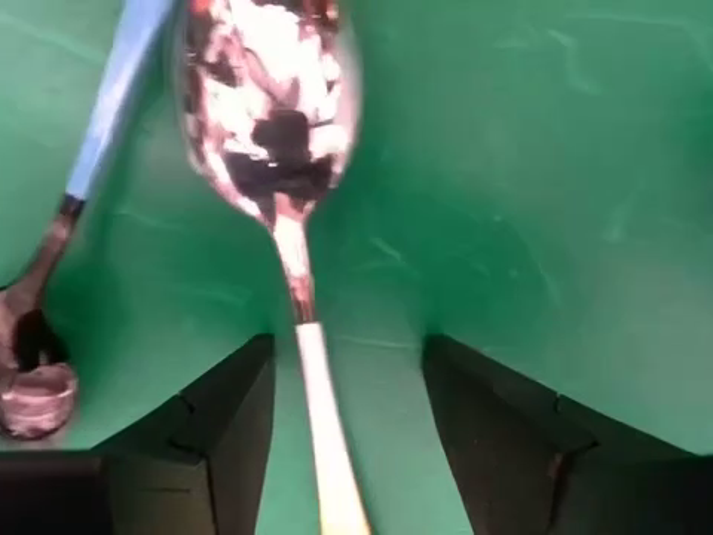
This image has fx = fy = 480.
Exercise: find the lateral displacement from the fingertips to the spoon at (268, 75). Seen from the wrist camera, the spoon at (268, 75) is offset from the fingertips by 0.017 m left.
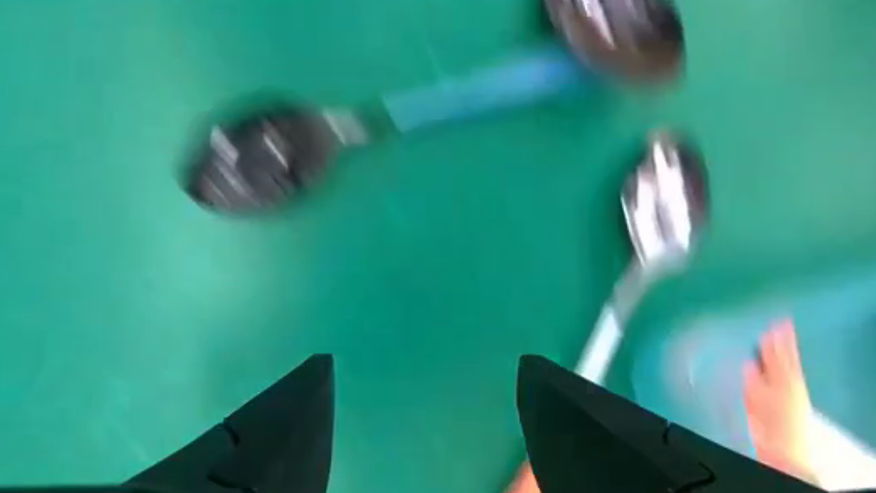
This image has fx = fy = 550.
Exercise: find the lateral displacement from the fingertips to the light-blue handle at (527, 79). Seen from the wrist camera, the light-blue handle at (527, 79) is offset from the fingertips by 0.043 m right.
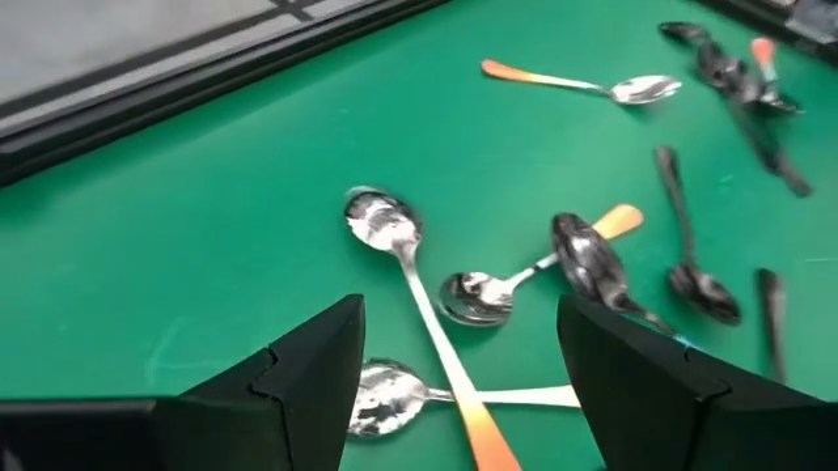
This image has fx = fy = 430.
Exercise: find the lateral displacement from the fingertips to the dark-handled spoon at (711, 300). Seen from the wrist camera, the dark-handled spoon at (711, 300) is offset from the fingertips by 0.153 m right.
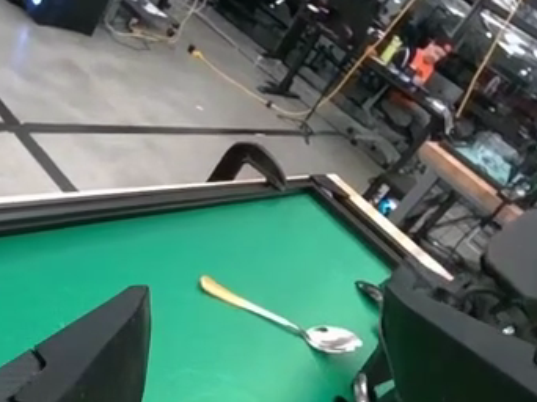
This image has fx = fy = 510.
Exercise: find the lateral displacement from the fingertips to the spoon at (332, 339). Seen from the wrist camera, the spoon at (332, 339) is offset from the fingertips by 0.096 m right.
